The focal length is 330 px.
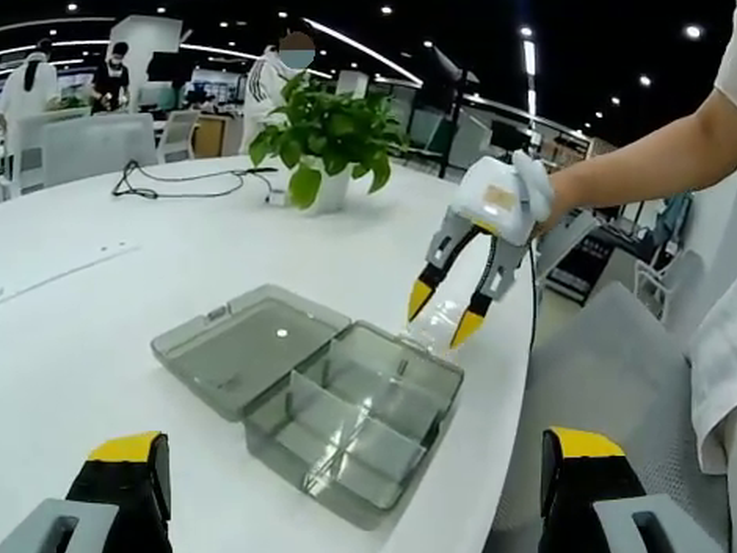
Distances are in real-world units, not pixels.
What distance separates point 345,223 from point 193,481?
0.60 meters

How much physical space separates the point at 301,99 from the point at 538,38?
13.493 ft

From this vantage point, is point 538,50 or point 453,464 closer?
point 453,464

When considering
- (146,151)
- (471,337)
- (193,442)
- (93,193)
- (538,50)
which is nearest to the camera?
(193,442)

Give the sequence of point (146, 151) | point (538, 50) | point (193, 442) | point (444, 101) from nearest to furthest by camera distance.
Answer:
point (193, 442)
point (146, 151)
point (444, 101)
point (538, 50)

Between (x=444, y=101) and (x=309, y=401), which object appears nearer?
(x=309, y=401)

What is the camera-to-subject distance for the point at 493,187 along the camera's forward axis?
9.59 inches

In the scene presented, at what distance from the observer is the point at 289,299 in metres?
0.35

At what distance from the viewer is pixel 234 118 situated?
12.668 ft

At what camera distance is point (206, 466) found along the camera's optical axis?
7.28 inches

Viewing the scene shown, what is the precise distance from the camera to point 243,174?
941 mm

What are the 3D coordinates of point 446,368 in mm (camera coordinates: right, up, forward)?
(70, -82, 281)

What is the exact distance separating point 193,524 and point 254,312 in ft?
0.72

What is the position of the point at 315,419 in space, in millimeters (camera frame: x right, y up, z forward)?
(-42, -115, 248)

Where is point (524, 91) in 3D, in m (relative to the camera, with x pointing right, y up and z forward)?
(2.558, 3.019, 4.331)

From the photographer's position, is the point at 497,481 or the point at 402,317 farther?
the point at 402,317

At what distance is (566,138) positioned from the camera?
448.5 centimetres

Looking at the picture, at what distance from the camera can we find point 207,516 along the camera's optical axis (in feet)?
0.50

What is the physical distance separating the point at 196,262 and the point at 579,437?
0.47 m

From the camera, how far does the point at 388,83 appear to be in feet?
16.28

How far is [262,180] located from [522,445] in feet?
2.96

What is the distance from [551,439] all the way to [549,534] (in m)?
0.04

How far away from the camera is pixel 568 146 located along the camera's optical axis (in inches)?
177.18
